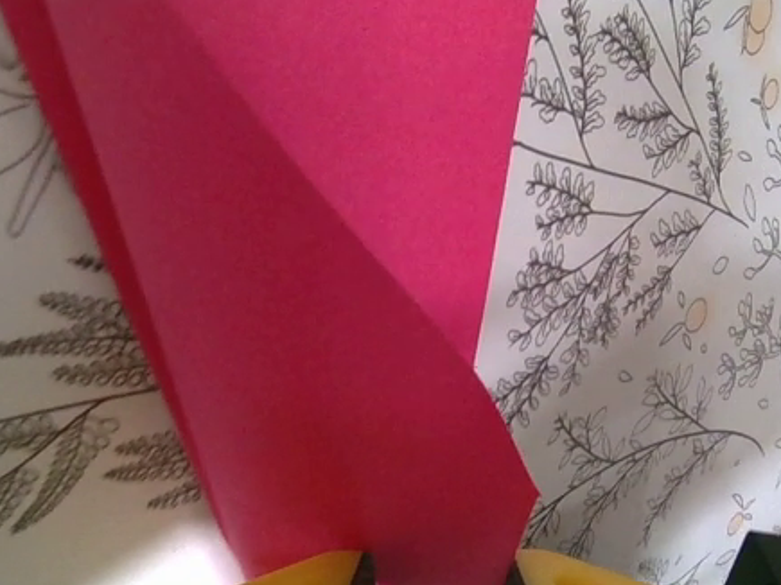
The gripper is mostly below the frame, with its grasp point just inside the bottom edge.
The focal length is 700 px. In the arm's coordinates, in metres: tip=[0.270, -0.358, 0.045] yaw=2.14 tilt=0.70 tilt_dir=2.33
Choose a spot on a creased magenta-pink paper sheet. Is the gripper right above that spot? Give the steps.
Creased magenta-pink paper sheet: at (273, 76)
Spot straight below the gripper: (404, 552)
Offset right in the picture ~ -0.005 m
Offset up in the picture ~ 0.064 m
Picture right, in the arm's axes = (cos(yaw), sin(yaw)) = (cos(2.14), sin(2.14)) = (-0.539, 0.842)
Picture up, in the arm's axes = (-sin(yaw), cos(yaw)) = (-0.842, -0.539)
Move = offset right * picture right + offset up * picture up = -0.005 * (-0.539, 0.842) + 0.064 * (-0.842, -0.539) = (-0.051, -0.039) m
New position = tip + move = (0.270, -0.358) + (-0.051, -0.039) = (0.219, -0.397) m
Length of the move = sqrt((-0.051)**2 + (-0.039)**2) = 0.064 m
Lined up (within 0.02 m)? 0.064 >= 0.02, so no
